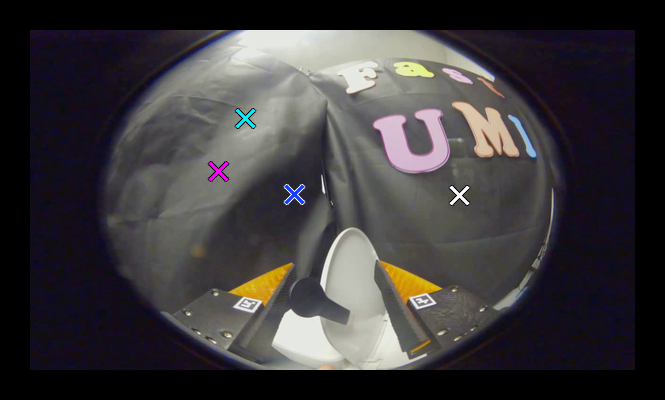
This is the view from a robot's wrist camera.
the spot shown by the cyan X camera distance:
31.5 cm
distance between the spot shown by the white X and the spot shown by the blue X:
60.2 cm
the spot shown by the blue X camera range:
41.9 cm
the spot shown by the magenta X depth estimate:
24.5 cm
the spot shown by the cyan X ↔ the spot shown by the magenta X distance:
21.9 cm
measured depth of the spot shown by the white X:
46.5 cm
